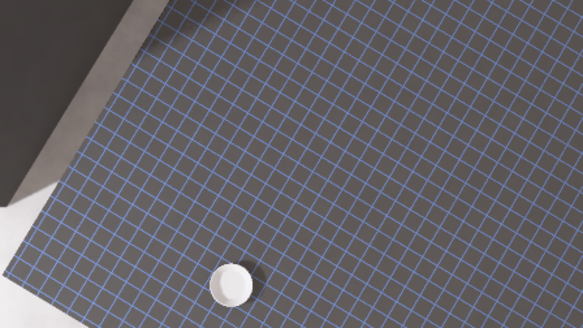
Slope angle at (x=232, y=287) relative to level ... 0 deg
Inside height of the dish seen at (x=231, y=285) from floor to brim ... 0.008 m
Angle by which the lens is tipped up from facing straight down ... 5 deg
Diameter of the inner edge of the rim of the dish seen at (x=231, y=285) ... 0.057 m
